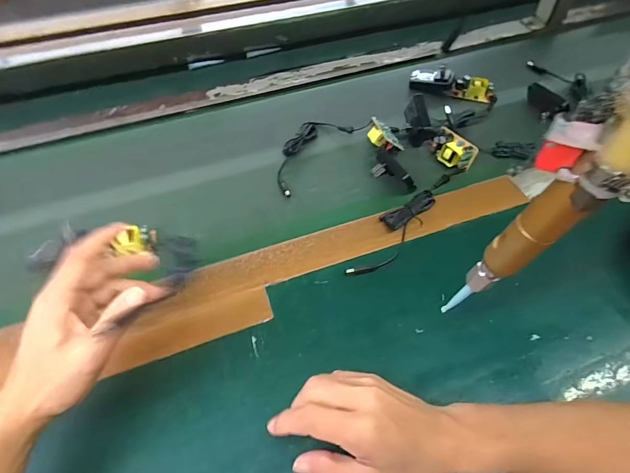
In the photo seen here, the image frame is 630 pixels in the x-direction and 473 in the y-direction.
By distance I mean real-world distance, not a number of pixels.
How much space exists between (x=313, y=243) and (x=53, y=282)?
265 mm

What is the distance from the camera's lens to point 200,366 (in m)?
0.377

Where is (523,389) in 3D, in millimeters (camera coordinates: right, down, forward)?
(199, 146, 365)

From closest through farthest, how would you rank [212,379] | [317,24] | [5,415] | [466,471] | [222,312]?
[5,415], [466,471], [212,379], [222,312], [317,24]

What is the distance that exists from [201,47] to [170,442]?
638 millimetres

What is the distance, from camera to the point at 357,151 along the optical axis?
55.5cm

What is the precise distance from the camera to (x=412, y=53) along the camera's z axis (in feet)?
2.263

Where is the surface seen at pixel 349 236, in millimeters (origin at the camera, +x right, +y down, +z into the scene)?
(42, 0, 464)

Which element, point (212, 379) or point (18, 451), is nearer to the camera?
point (18, 451)

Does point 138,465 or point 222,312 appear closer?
point 138,465

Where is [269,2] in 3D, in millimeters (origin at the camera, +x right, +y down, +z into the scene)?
(-84, -430, 700)

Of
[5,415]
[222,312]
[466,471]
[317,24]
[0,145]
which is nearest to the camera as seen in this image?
[5,415]

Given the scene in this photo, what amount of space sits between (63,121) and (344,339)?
21.84 inches

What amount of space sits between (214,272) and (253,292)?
0.052 meters

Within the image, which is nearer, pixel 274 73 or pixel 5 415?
pixel 5 415

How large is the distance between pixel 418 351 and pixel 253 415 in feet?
0.560

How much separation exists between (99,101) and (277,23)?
339 millimetres

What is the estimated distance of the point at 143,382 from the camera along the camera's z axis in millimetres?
366

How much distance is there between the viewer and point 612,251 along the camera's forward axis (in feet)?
1.483

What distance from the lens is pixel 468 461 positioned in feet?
0.949

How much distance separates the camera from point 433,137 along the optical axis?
53.8 cm

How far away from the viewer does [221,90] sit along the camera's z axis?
25.22 inches

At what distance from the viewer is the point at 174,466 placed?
32.7 cm
